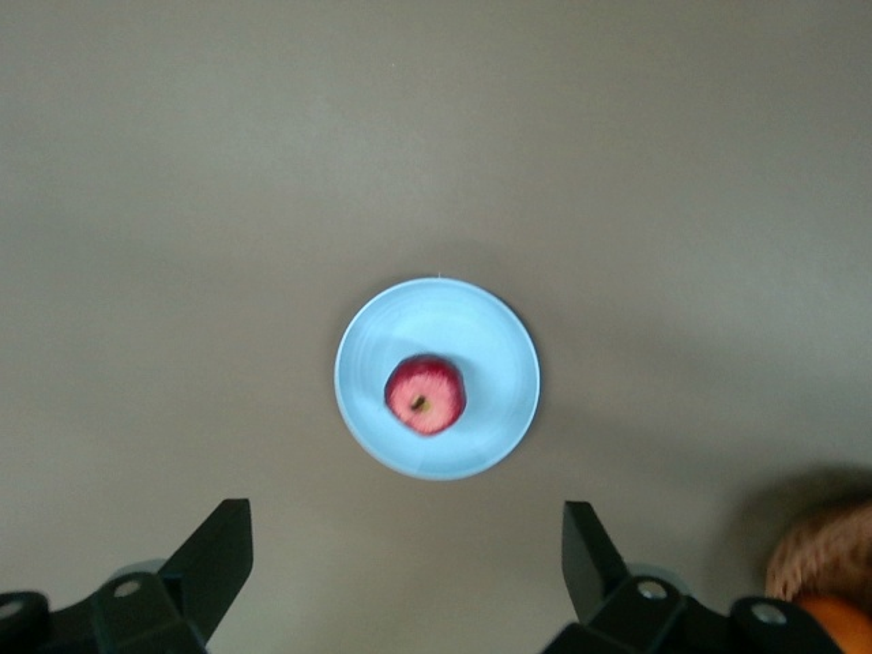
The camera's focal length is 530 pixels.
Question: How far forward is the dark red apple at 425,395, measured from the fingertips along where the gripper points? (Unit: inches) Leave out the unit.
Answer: 11.3

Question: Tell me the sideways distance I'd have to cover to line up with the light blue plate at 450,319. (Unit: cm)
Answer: 1.9 right

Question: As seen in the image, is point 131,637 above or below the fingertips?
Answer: below

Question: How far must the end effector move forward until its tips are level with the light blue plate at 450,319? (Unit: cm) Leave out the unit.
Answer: 35.6

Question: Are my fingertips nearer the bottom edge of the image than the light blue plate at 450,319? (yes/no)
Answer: yes

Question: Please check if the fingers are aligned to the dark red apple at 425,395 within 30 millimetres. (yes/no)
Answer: yes

